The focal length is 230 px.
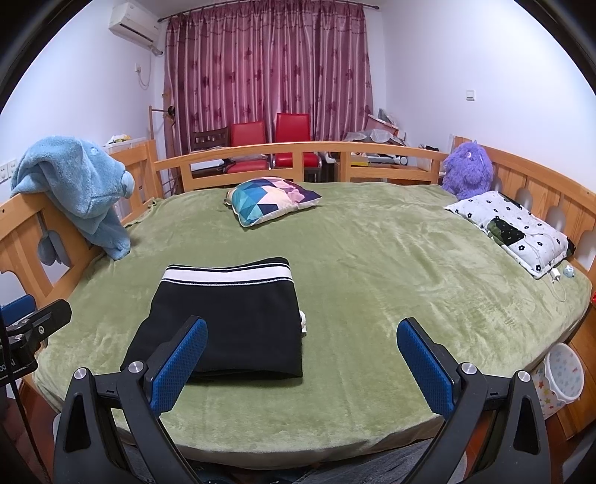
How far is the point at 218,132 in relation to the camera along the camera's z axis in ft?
6.927

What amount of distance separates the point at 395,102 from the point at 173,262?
2.640 meters

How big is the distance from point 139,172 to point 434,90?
2275 mm

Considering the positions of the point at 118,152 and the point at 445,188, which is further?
the point at 445,188

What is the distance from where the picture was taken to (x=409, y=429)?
25.2cm

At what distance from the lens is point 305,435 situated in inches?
10.01

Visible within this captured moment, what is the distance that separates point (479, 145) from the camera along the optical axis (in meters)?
0.976

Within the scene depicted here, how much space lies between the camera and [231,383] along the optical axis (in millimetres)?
322

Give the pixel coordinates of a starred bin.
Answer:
[561, 376]

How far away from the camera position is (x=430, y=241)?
720 mm

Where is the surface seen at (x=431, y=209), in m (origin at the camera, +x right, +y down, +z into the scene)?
(0.641, -0.219, 1.008)

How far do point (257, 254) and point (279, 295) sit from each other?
275 millimetres

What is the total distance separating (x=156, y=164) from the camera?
42.72 inches

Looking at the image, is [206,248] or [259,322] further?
[206,248]

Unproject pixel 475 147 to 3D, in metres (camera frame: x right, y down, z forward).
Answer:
(1.034, -0.632, 0.975)

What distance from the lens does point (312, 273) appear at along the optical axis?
58.8 centimetres

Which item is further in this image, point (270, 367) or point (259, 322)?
point (259, 322)

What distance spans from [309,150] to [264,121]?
1.370 metres
